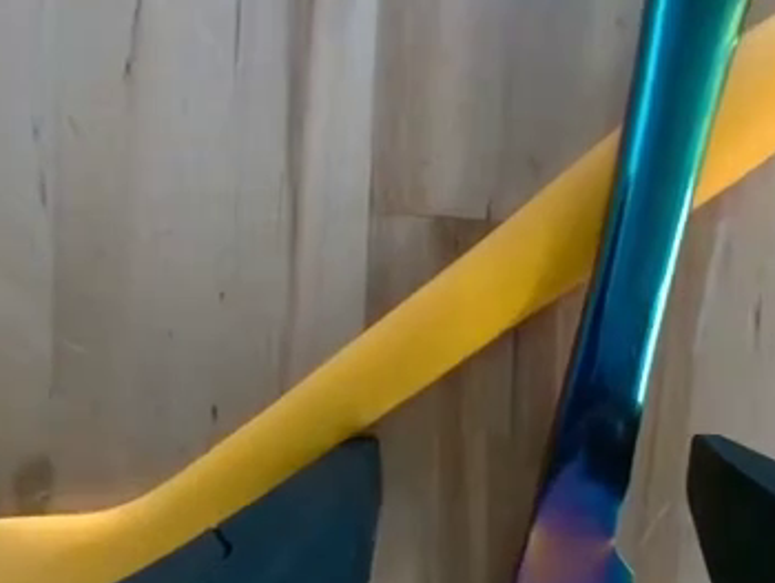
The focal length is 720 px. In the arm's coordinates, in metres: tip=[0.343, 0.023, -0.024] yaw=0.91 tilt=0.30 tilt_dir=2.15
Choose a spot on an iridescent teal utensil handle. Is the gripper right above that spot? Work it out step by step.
Iridescent teal utensil handle: pixel (627, 318)
Spot straight below the gripper: (545, 459)
Offset right in the image ~ 0.008 m
Offset up in the image ~ 0.023 m
Image right, in the arm's axes = (cos(yaw), sin(yaw)) = (cos(0.91), sin(0.91)) = (0.614, 0.790)
Image up, in the arm's axes = (-sin(yaw), cos(yaw)) = (-0.790, 0.614)
Move = offset right * image right + offset up * image up = 0.008 * (0.614, 0.790) + 0.023 * (-0.790, 0.614) = (-0.013, 0.020) m
Target = tip + move = (0.343, 0.023) + (-0.013, 0.020) = (0.330, 0.043) m
Length of the move = sqrt((-0.013)**2 + 0.020**2) = 0.024 m
Lined up (within 0.02 m)? 0.024 >= 0.02, so no
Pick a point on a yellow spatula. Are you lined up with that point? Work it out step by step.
Yellow spatula: pixel (417, 360)
Spot straight below the gripper: (545, 459)
Offset right in the image ~ -0.019 m
Offset up in the image ~ 0.017 m
Image right, in the arm's axes = (cos(yaw), sin(yaw)) = (cos(0.91), sin(0.91)) = (0.614, 0.790)
Image up, in the arm's axes = (-sin(yaw), cos(yaw)) = (-0.790, 0.614)
Move = offset right * image right + offset up * image up = -0.019 * (0.614, 0.790) + 0.017 * (-0.790, 0.614) = (-0.025, -0.005) m
Target = tip + move = (0.343, 0.023) + (-0.025, -0.005) = (0.318, 0.018) m
Length of the move = sqrt((-0.025)**2 + (-0.005)**2) = 0.025 m
Lined up (within 0.02 m)? 0.025 >= 0.02, so no
